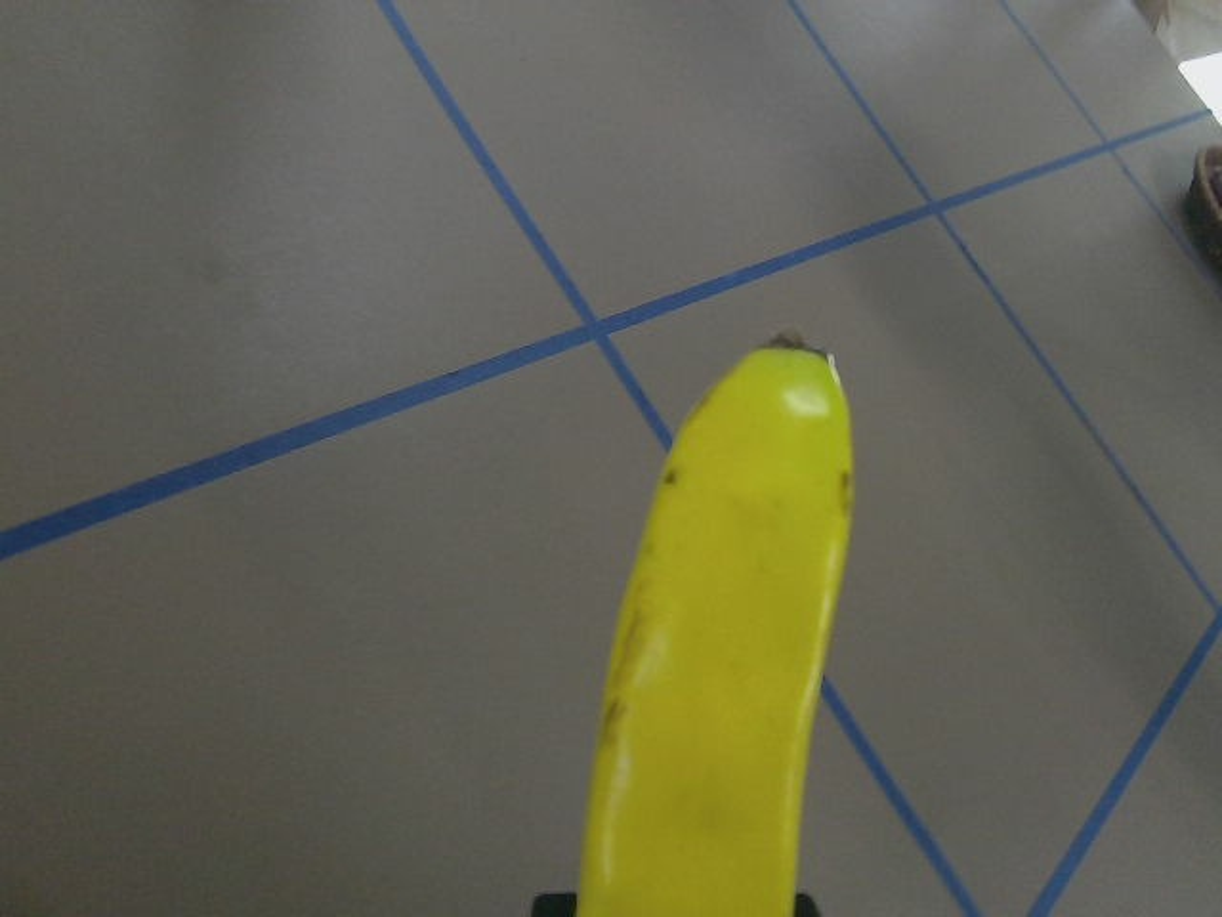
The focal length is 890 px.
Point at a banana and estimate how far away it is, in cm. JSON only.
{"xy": [728, 612], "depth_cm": 13.0}
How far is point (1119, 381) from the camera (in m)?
0.766
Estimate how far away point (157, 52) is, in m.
0.433
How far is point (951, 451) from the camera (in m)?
0.610
